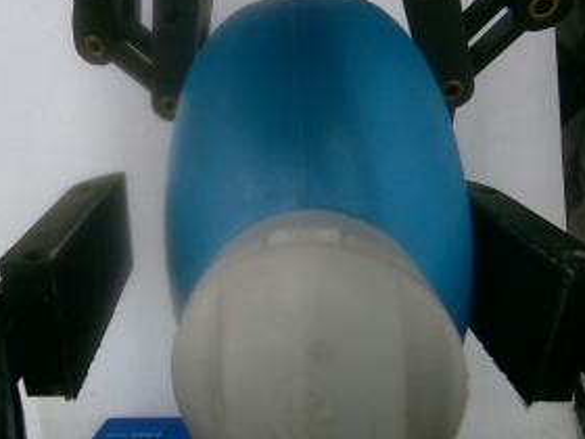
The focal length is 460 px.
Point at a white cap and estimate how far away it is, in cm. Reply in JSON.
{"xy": [318, 354], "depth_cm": 3.5}
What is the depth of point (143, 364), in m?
0.39
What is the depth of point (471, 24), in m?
0.08
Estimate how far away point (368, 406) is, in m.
0.03
